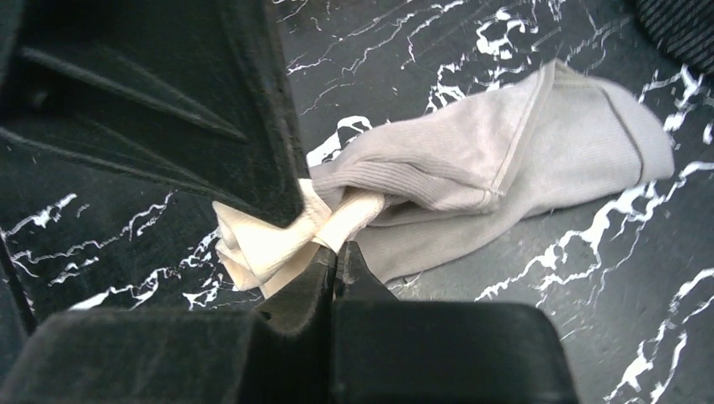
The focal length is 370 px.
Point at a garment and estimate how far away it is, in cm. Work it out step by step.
Location: (541, 145)
Edges: (414, 119), (465, 254)
Apparent size = √((465 − 414)² + (254 − 119)²) = 144 px
True size ≈ 7.7 cm
Distance from the camera = focal length × true size ÷ apparent size = 370 × 7.7 ÷ 144 = 19.8 cm
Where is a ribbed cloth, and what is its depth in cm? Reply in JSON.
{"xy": [678, 20], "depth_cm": 22.9}
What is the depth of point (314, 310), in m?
0.08
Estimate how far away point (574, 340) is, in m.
0.18
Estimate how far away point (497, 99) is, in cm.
21.0
